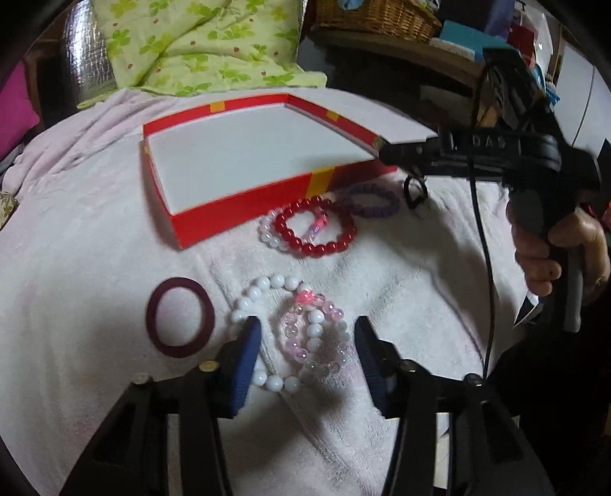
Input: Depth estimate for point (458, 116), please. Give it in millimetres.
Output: It's about 602 mm away.
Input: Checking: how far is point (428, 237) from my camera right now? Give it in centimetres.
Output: It's about 20.1 cm away.
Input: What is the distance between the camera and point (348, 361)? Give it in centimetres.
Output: Its depth is about 12.9 cm.
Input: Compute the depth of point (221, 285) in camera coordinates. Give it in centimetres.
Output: About 14.6 cm.
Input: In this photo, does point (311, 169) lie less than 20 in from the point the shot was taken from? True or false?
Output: true
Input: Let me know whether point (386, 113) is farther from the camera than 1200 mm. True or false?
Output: false
